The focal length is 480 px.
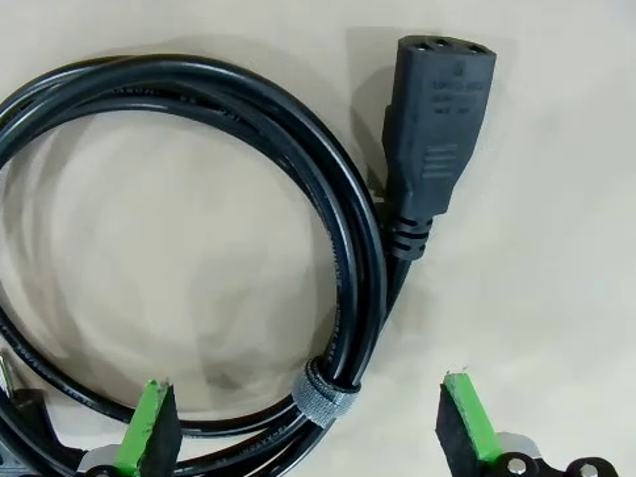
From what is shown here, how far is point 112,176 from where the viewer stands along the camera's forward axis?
12.6cm

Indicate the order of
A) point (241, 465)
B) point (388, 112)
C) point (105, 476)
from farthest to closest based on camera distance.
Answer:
point (241, 465)
point (388, 112)
point (105, 476)

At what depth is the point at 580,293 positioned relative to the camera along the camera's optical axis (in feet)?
0.495

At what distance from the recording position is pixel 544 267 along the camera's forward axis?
0.145 m

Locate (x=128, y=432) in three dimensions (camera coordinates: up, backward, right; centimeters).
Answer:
(-4.8, -10.6, -4.8)

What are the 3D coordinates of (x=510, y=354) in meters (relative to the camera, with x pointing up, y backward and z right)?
(-0.041, -0.159, 0.070)

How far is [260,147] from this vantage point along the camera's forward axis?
121 millimetres

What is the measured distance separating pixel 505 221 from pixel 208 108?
92mm

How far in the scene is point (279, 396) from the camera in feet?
0.530

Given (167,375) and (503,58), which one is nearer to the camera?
(503,58)

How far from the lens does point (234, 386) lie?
0.522 ft

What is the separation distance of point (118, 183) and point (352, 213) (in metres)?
0.067

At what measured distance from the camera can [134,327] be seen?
148 millimetres

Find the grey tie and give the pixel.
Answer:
(325,398)

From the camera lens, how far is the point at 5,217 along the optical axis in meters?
0.129

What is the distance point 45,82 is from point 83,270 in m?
0.061

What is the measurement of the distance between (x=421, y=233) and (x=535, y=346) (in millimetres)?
74

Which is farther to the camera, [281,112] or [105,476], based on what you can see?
[281,112]
